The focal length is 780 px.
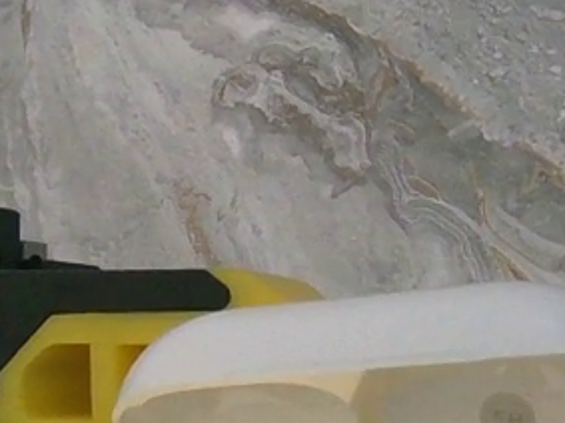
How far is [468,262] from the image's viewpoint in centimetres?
32.5

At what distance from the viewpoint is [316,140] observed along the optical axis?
374 millimetres

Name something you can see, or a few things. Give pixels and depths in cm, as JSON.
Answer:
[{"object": "charging case", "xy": [382, 392], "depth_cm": 8.8}]

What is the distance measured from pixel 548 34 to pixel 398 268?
0.365ft

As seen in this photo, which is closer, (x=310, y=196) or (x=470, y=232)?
(x=470, y=232)

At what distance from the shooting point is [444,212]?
0.335m

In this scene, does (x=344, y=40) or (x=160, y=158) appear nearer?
(x=344, y=40)

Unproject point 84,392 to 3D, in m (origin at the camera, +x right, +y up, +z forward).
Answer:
(-0.029, -0.027, 0.112)

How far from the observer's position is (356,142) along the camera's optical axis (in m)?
0.363

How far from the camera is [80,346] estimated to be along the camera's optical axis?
4.22 inches

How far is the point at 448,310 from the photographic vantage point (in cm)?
8.5

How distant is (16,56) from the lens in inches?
20.05

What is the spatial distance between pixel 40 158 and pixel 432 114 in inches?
9.88

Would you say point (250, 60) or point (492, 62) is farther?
point (250, 60)

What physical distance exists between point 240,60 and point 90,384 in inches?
12.59

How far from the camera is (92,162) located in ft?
1.478

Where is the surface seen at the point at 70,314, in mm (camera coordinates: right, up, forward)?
(-30, -14, 107)

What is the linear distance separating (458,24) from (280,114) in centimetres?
9.2
